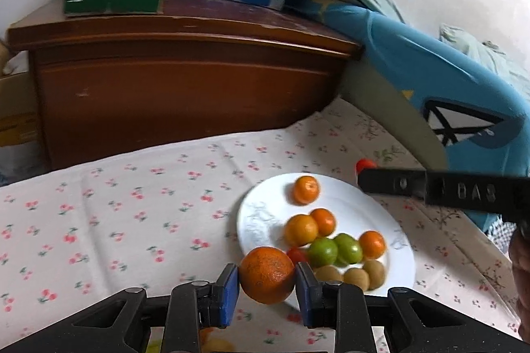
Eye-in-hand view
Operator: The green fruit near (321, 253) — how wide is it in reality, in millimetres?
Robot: 30 millimetres
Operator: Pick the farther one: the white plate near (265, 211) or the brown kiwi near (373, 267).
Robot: the white plate
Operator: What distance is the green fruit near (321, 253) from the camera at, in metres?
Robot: 0.280 metres
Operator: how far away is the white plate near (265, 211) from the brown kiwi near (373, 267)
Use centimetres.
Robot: 12.9 centimetres
